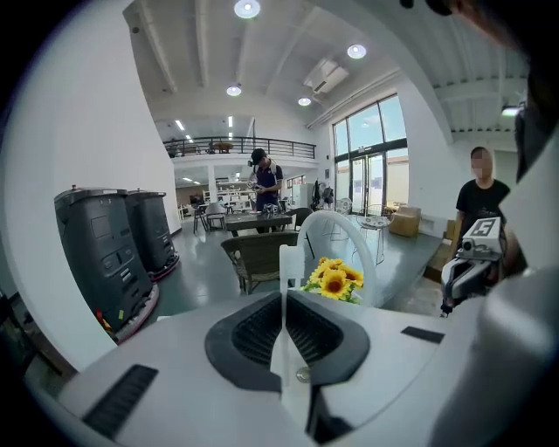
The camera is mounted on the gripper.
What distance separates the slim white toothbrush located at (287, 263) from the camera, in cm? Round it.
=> I'd say 11 cm.
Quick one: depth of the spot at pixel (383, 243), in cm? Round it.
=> It's 219 cm away.
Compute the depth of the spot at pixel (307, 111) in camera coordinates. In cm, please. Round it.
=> I'd say 517 cm.
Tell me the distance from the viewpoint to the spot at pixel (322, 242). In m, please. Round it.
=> About 2.47 m from the camera.
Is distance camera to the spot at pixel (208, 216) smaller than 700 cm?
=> Yes
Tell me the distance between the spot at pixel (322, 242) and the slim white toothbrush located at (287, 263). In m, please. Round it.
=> Roughly 2.52 m.
